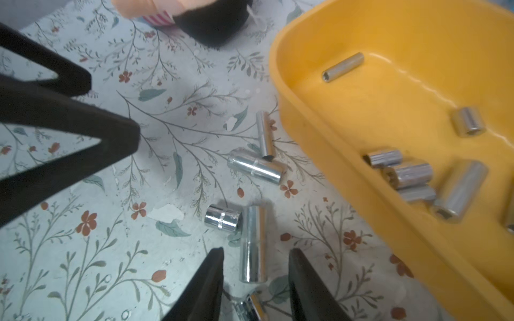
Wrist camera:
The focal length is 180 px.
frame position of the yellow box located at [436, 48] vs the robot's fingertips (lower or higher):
Higher.
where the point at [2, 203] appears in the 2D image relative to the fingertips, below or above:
Above.
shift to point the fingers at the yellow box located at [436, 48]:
Right by 6 inches, then up by 4 inches.
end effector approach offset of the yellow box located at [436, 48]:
5 inches.
